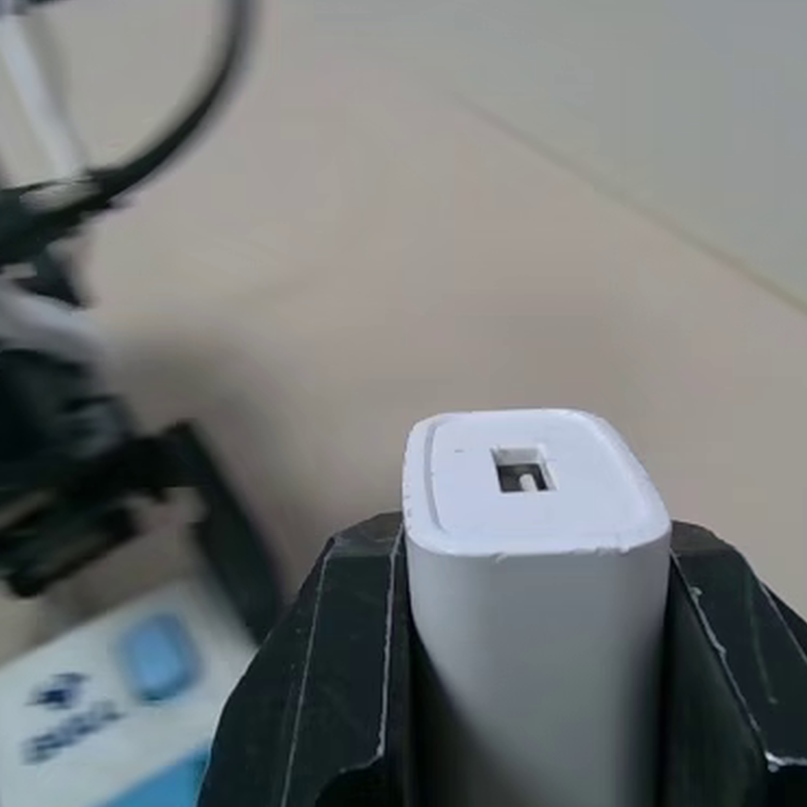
Someone sees this photo directly on a screen. Which half, right or left, should they look at to find the blue switch?
Answer: Left.
If the arm drove the camera straight at either of the blue switch or the white charger at the same speed, which would leave less time to stop before impact?
Answer: The white charger.
If a torch held at the camera lights two identical objects, which ends up lit more weakly, the white charger or the blue switch?
Answer: The blue switch.
To place a cup beside the blue switch on the side away from the white charger, should it go left or right of the blue switch in the image?
Answer: Left.
